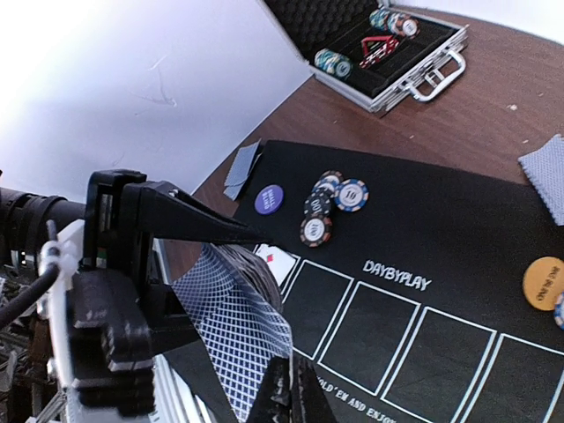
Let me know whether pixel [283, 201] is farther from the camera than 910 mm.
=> No
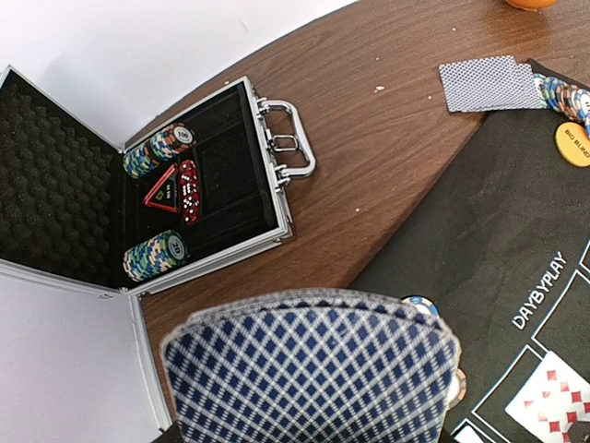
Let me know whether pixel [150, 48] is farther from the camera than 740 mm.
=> No
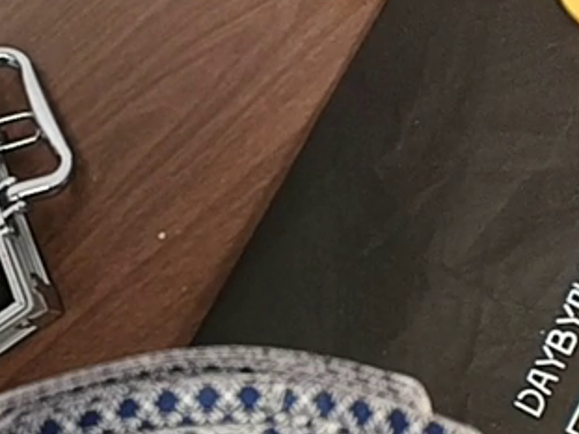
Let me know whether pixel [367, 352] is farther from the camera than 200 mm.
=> Yes
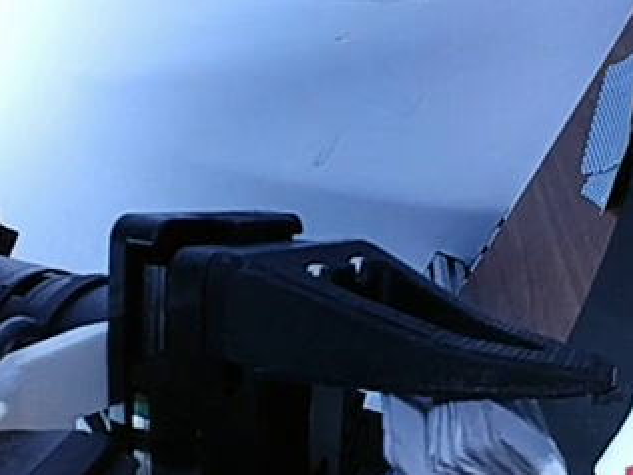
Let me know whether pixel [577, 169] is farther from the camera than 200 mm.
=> Yes
